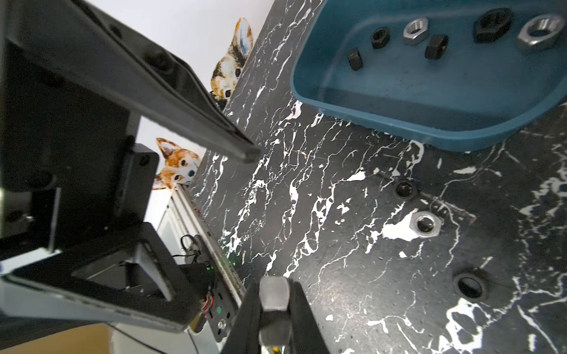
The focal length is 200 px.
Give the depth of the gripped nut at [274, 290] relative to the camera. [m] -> The gripped nut at [274, 290] is at a depth of 0.079m.
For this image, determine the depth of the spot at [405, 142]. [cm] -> The spot at [405, 142] appears at a camera distance of 22.8cm.
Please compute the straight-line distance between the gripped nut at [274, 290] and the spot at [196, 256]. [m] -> The real-world distance between the gripped nut at [274, 290] and the spot at [196, 256] is approximately 0.413m.
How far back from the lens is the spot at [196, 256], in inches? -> Along the camera's viewing axis, the spot at [196, 256] is 17.2in out.
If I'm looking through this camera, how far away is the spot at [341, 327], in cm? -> The camera is separated from the spot at [341, 327] by 22.8cm.
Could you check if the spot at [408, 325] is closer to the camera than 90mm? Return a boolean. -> False
